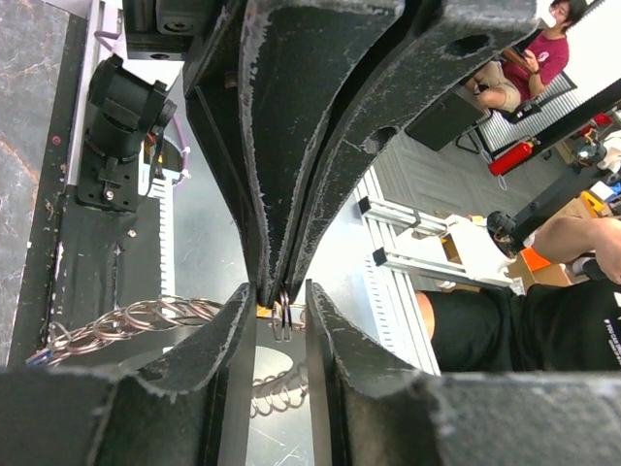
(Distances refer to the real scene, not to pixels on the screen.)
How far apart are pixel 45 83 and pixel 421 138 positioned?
3115 mm

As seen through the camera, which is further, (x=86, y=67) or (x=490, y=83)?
(x=490, y=83)

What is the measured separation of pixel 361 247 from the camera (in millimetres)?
759

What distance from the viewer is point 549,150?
424.5cm

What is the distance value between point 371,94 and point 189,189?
528 millimetres

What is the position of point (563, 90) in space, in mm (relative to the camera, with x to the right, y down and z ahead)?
(2189, -1238, 3755)

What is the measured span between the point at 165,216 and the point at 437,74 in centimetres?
49.7

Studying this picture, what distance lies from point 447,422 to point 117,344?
448 millimetres

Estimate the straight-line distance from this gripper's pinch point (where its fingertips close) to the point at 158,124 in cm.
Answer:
38.1

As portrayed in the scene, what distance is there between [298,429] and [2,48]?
605 millimetres

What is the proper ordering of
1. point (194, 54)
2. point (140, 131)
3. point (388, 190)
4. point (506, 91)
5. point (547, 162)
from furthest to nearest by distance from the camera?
point (547, 162) → point (506, 91) → point (388, 190) → point (140, 131) → point (194, 54)

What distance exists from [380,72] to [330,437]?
6.3 cm

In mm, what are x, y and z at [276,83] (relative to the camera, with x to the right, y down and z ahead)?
(-6, -26, 73)

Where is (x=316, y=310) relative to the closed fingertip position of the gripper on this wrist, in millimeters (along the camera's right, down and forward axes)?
(12, 1, -40)

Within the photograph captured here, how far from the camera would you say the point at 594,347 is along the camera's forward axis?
32.33 inches

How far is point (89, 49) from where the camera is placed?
23.42 inches

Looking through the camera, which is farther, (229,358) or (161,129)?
(161,129)

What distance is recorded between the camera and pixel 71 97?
0.536 meters

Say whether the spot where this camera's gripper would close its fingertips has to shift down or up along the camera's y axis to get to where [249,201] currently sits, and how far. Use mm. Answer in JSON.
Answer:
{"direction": "up", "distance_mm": 29}

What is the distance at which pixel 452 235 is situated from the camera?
93.3 cm

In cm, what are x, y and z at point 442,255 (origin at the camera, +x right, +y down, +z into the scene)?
(28.4, 4.9, 92.5)

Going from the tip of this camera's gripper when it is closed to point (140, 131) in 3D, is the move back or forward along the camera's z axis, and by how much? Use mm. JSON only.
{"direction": "forward", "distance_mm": 304}

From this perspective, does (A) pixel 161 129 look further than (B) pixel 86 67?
No

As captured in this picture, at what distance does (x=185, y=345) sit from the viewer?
0.276 feet

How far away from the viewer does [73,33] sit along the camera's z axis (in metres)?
0.593

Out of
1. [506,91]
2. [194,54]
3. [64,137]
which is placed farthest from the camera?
[506,91]

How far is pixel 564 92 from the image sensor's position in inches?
147.74
